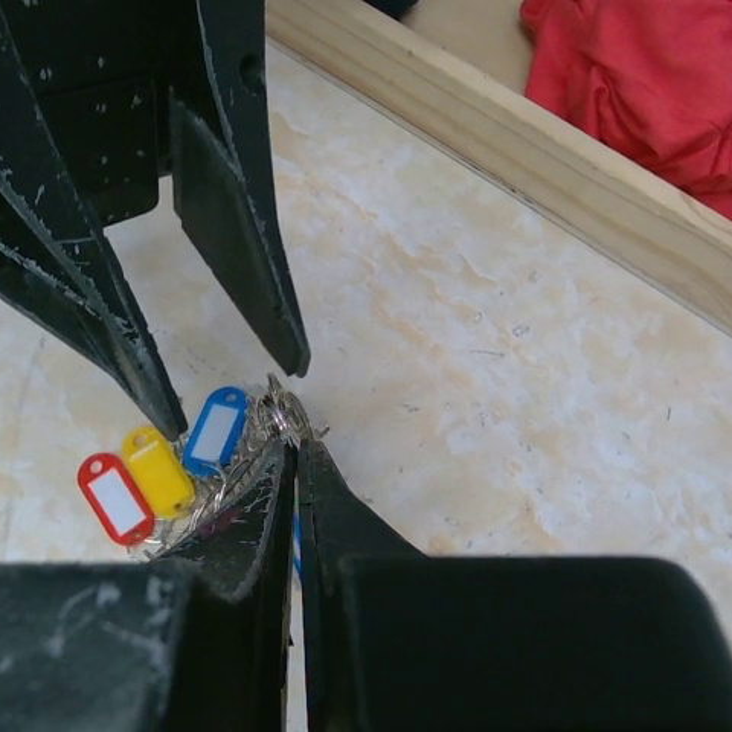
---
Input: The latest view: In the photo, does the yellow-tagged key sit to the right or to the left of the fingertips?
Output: left
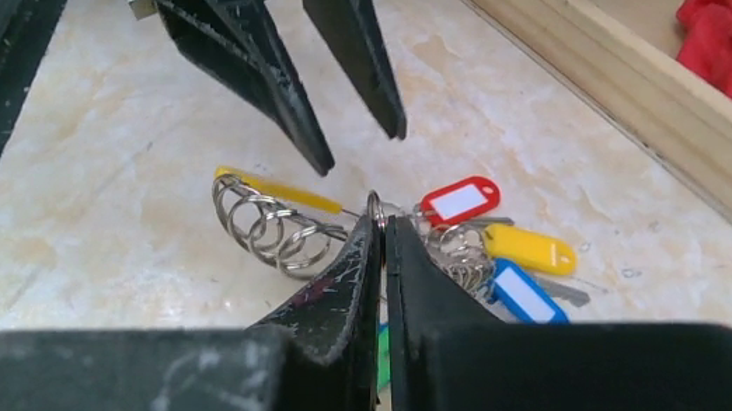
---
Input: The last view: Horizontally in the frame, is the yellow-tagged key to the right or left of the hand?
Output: right
